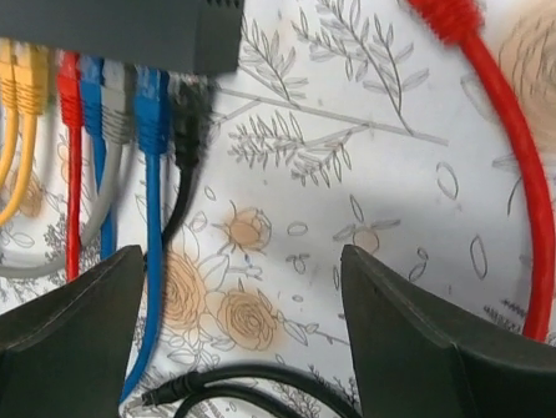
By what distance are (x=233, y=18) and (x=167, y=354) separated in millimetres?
155

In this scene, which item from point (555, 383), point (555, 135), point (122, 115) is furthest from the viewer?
point (122, 115)

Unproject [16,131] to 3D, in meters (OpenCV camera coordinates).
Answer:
(-0.127, -0.038, 0.228)

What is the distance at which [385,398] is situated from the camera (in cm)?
10.5

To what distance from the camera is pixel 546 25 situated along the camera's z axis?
0.126 meters

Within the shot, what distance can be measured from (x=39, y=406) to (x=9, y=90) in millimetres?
184

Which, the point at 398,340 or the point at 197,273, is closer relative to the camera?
the point at 398,340

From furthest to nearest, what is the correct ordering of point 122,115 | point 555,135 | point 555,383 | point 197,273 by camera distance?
point 197,273 > point 122,115 > point 555,135 > point 555,383

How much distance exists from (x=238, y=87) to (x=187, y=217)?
6.0cm

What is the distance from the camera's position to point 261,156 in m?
0.177

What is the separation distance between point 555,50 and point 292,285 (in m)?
0.111

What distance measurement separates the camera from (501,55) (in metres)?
0.133

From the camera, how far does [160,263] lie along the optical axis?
0.679 ft

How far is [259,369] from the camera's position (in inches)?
7.98

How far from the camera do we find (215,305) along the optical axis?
0.682ft

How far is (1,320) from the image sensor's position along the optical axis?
86mm

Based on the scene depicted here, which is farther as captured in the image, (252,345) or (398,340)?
(252,345)

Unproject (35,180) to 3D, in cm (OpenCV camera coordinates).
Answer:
(-12.8, -1.5, 24.9)

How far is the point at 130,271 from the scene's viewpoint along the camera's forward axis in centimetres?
13.3

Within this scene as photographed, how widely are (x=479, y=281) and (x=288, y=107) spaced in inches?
3.20

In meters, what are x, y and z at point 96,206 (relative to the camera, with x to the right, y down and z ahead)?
(-0.079, -0.001, 0.207)

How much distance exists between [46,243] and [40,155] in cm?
4.9

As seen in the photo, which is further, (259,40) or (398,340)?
(259,40)
